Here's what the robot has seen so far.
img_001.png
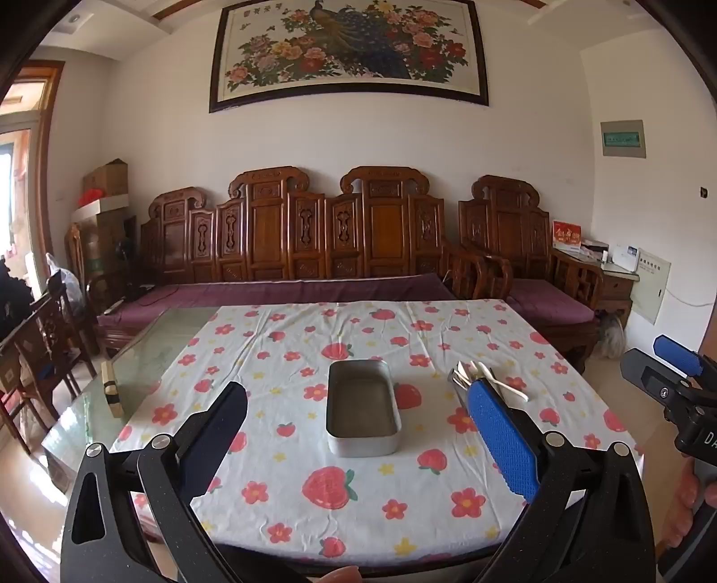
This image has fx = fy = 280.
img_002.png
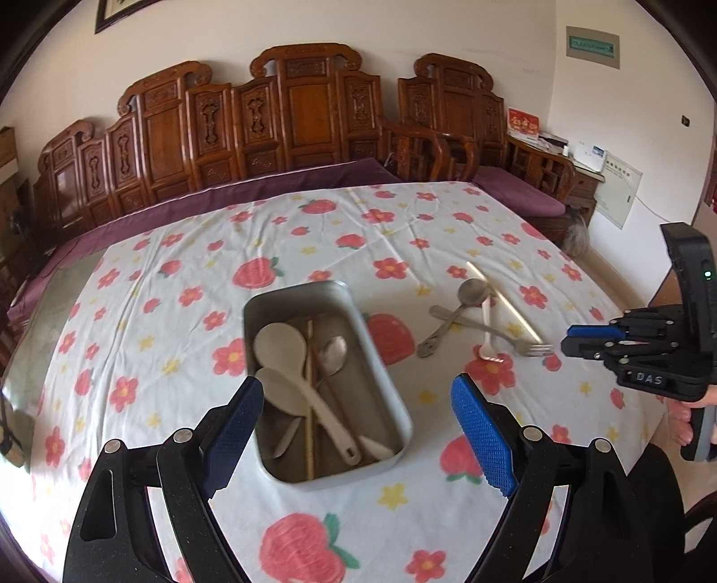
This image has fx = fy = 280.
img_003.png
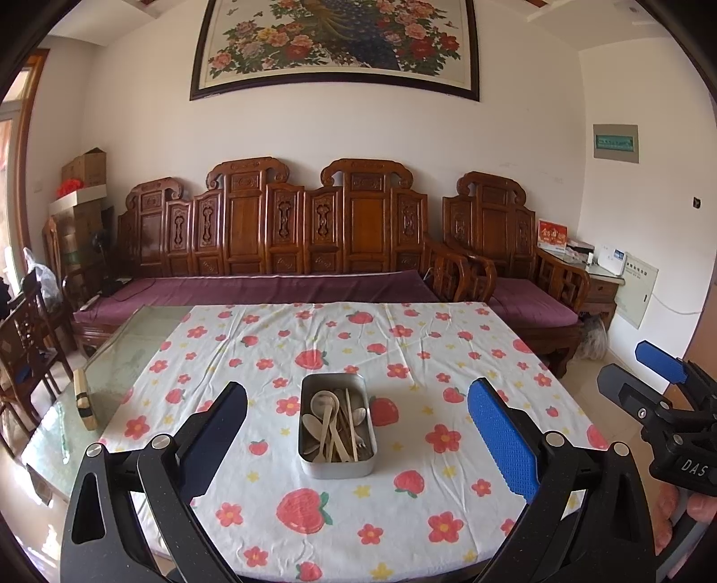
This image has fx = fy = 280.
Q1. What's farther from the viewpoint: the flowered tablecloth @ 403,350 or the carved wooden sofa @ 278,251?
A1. carved wooden sofa

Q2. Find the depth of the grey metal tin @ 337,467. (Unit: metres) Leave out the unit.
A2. 0.36

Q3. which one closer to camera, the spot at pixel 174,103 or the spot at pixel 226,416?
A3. spot at pixel 226,416

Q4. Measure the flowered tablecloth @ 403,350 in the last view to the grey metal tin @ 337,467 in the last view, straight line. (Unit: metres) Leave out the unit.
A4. 0.40

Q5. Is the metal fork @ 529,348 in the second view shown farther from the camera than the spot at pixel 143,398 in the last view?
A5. No

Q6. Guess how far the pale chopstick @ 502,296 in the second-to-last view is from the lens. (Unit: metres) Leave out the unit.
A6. 0.38

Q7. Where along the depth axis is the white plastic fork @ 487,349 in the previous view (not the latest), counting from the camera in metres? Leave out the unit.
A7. 0.31

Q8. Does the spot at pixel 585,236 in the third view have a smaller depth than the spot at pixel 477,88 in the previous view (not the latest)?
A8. No

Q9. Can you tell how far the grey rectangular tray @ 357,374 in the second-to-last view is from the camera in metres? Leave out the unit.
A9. 0.29

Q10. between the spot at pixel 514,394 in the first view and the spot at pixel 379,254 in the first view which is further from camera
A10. spot at pixel 379,254 in the first view

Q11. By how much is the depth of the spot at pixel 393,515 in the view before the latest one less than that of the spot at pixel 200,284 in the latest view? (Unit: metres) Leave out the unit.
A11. 1.16

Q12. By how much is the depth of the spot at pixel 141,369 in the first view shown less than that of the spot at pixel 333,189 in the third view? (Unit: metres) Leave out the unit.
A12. 0.86

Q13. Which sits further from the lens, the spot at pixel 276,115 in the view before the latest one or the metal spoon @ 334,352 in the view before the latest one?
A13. spot at pixel 276,115 in the view before the latest one

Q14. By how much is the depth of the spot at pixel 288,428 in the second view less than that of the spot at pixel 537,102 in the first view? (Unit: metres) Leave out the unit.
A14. 0.99

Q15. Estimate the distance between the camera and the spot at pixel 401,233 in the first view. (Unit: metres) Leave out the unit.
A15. 1.55

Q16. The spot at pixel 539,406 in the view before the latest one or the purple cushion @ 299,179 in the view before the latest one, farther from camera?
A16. purple cushion @ 299,179 in the view before the latest one

